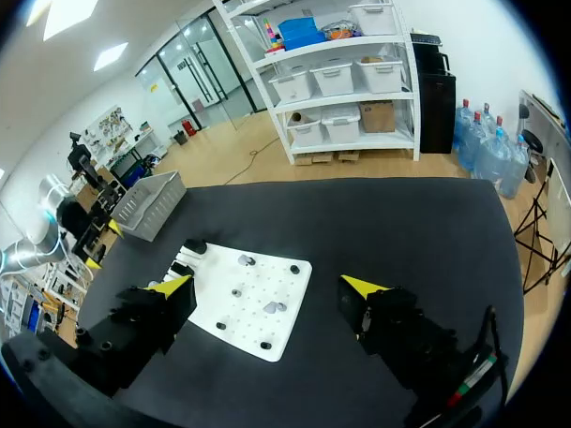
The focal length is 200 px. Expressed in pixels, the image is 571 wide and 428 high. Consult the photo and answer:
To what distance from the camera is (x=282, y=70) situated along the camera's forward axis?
60.01 inches

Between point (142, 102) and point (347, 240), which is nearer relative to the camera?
point (347, 240)

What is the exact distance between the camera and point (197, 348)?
0.807 feet

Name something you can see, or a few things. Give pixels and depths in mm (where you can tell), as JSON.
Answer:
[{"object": "board", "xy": [249, 302], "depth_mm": 278}, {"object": "grey box", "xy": [150, 202]}]

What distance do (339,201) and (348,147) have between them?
134.7 cm

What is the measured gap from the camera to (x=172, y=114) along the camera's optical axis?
3.746m

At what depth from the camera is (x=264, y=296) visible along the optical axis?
0.278m

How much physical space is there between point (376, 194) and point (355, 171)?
1.274 meters

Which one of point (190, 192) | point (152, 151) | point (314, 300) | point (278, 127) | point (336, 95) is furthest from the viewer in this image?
point (152, 151)

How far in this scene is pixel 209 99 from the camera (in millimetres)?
3453

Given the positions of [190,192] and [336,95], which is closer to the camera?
[190,192]

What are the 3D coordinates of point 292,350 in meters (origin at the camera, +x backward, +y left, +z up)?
(-0.217, -0.011, -0.181)

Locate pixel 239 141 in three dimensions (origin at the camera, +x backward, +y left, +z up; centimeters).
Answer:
(-269.2, 65.8, 104.9)

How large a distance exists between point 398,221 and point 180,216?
533mm

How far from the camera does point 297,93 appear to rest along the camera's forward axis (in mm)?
1308

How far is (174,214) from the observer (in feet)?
1.758

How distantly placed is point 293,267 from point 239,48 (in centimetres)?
154.7

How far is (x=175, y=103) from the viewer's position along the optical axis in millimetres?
3502
